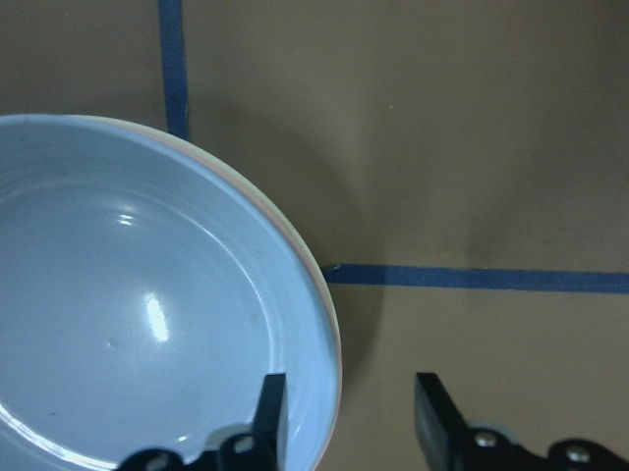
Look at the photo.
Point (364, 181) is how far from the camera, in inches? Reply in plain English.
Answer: Seen from the camera, point (364, 181) lies at a depth of 7.7 in.
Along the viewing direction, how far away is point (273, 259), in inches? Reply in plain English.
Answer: The z-distance from the camera to point (273, 259) is 7.3 in.
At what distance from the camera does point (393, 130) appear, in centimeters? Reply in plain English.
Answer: Point (393, 130) sits 18.8 cm from the camera.
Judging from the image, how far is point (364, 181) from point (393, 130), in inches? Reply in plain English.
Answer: Point (364, 181) and point (393, 130) are 1.0 in apart.
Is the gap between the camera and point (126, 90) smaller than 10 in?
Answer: yes
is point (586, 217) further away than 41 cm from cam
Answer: no
